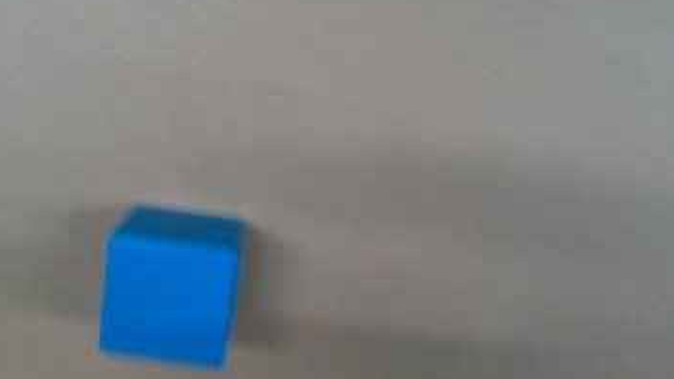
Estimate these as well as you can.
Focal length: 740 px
What does the blue block measure across? No need to be exact.
=> I'd put it at 5 centimetres.
Camera distance of the blue block? No need to be exact.
=> Roughly 28 centimetres.
